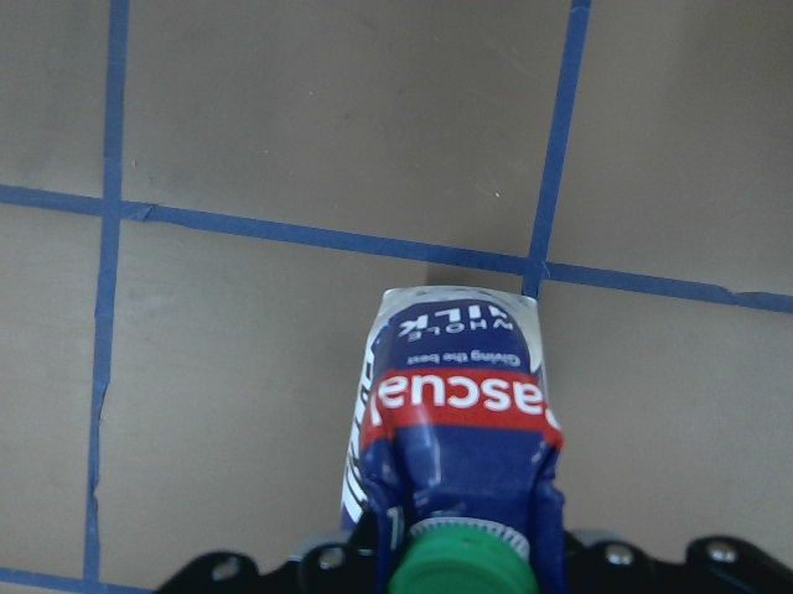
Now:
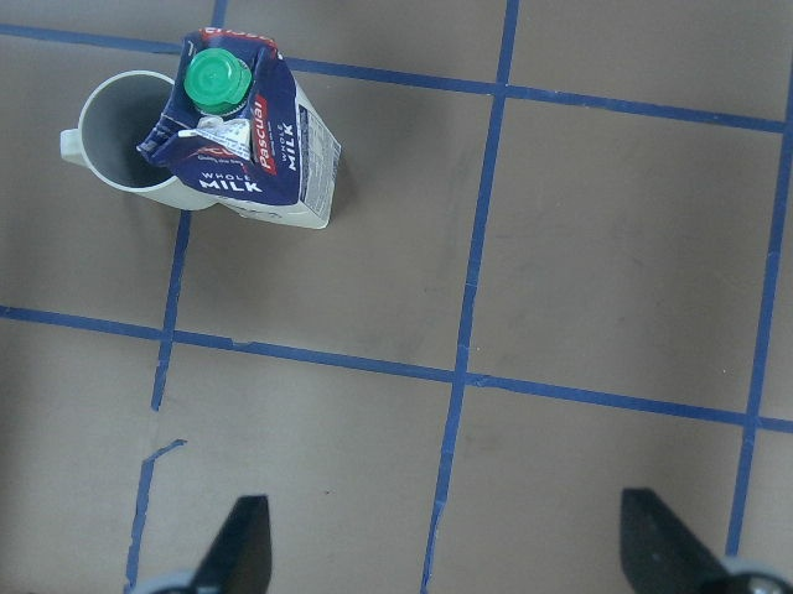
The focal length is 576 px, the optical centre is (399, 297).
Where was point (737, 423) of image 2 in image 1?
[515, 272]
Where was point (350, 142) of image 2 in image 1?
out of view
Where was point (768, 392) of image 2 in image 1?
[562, 227]
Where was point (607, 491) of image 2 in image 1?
[331, 368]
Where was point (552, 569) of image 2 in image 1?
[259, 471]
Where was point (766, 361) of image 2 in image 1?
[560, 181]
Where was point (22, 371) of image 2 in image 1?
out of view
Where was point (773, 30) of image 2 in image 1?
out of view
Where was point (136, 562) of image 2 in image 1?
out of view
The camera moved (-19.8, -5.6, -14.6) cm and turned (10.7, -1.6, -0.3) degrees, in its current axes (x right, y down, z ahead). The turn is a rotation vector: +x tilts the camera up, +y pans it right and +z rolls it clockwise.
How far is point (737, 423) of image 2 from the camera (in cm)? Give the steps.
In image 1: (515, 272)
Lens distortion: small
Corrected for the turn = (515, 272) rotated by (-10.7, 1.6, 0.3) degrees = (533, 381)
Disparity in x = 533 - 737 = -204 px
Pixels from centre = 533 - 399 = 134 px
Depth = (focal length * move right - pixels from centre * move ahead) / disparity = (576 * (-19.8) - 134 * (-14.6)) / (-204) = (-11404.8 - (-1956.4)) / (-204) = -9448.4 / (-204) = 46.3 cm
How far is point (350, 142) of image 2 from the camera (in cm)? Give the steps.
In image 1: out of view, so can't triangulate
Depth by eye ~ 47.5 cm
